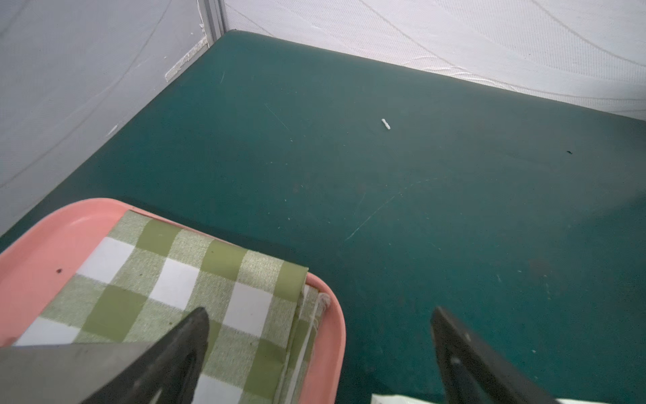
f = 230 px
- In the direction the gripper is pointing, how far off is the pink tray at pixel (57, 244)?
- 67 millimetres
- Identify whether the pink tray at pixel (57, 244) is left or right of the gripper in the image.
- Left
